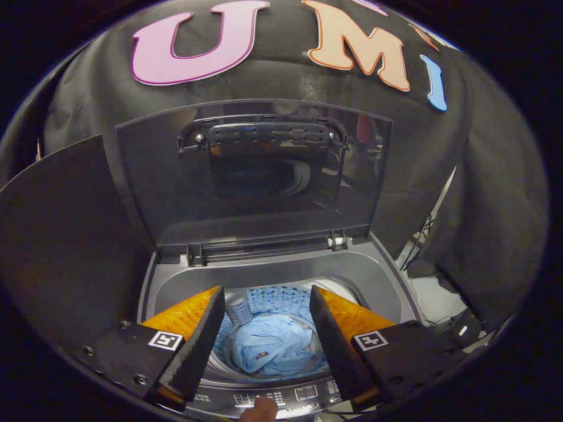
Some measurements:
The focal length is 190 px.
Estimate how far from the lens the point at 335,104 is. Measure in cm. 34.2 cm
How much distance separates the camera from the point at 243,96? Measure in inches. 12.1 in
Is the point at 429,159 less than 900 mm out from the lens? yes
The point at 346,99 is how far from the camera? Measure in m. 0.338 m
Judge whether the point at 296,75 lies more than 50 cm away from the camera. no
